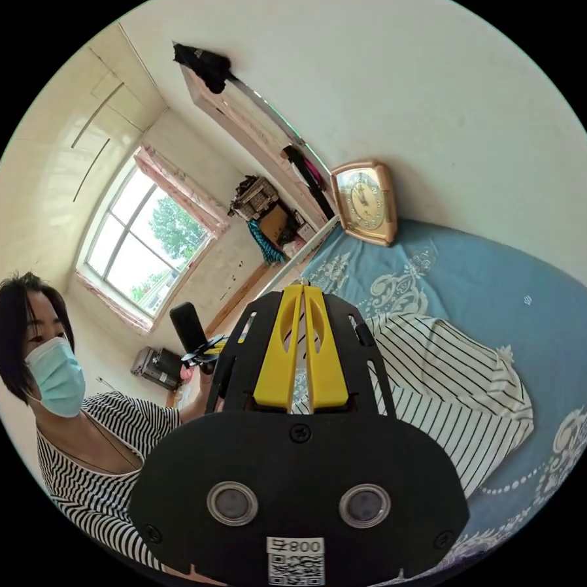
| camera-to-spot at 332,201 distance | 121 centimetres |
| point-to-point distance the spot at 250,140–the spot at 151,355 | 513 centimetres |
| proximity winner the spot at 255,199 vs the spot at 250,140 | the spot at 250,140 |
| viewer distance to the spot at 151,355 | 382 centimetres |
